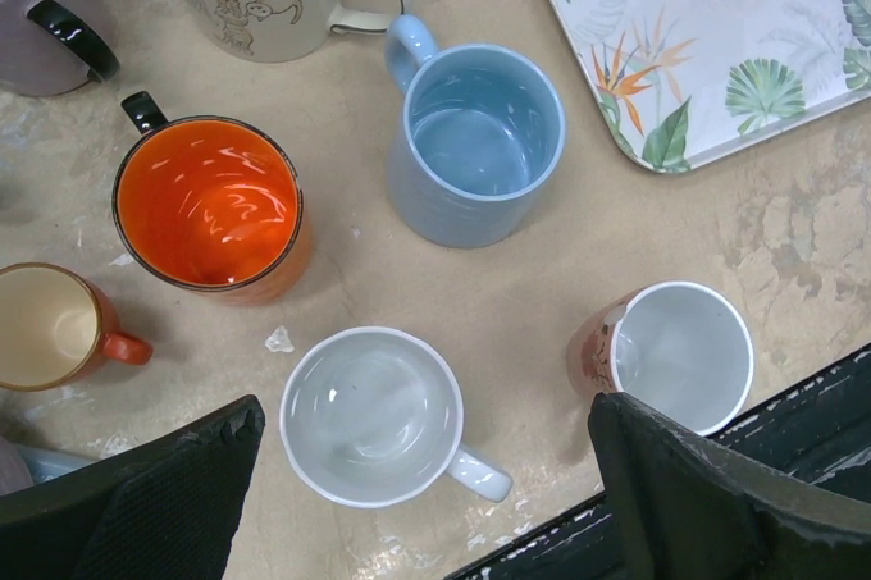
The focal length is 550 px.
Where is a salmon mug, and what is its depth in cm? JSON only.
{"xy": [37, 323], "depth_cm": 27.7}
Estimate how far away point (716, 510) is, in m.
0.089
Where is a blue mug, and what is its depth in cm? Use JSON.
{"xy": [479, 137], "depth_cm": 37.7}
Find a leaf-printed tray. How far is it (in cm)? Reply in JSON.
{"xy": [712, 73], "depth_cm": 41.8}
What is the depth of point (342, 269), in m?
0.357
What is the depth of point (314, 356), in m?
0.270
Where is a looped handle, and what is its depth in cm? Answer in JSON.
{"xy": [411, 48], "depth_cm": 30.6}
